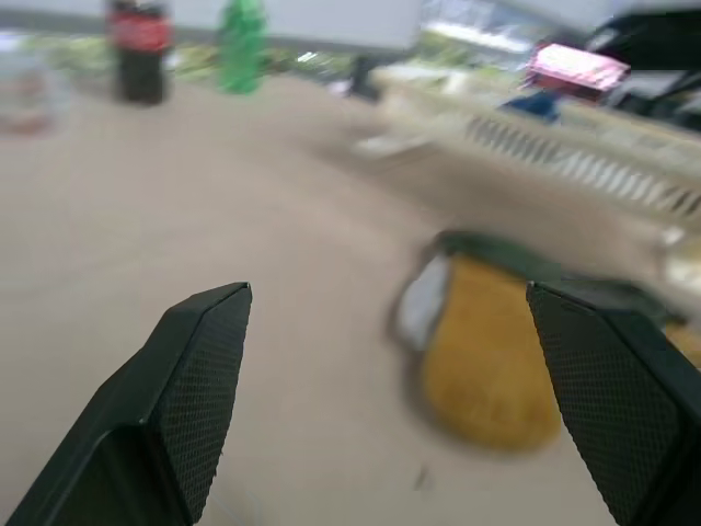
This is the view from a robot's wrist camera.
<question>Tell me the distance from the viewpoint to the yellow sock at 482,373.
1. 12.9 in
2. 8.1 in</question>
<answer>2</answer>
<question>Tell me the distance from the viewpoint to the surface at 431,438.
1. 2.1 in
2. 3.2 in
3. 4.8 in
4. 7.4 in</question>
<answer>4</answer>
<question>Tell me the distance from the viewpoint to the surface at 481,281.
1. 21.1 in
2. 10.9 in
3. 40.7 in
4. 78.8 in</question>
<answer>2</answer>
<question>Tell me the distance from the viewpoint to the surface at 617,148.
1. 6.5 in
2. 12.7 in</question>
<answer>2</answer>
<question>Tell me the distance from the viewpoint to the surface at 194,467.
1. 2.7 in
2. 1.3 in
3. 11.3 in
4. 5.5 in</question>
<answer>1</answer>
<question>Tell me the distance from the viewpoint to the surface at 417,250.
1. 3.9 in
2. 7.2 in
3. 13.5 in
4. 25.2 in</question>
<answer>3</answer>
